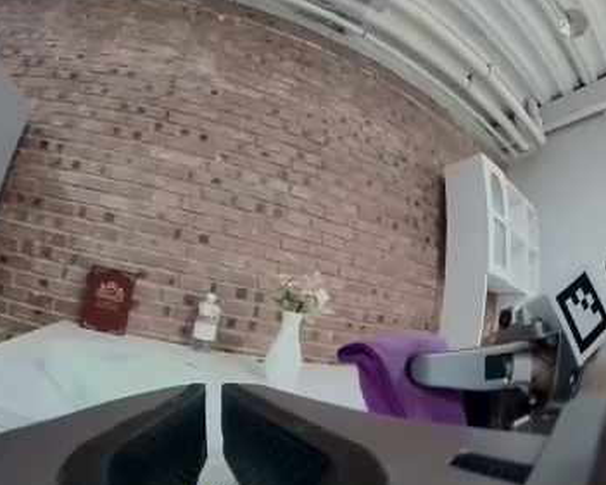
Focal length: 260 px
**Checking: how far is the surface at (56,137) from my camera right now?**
0.658 m

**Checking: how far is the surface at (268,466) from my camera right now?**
0.073 m

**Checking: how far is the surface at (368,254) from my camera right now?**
1.309 m

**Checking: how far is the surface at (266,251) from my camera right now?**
1.039 m

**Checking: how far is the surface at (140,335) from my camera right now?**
0.749 m

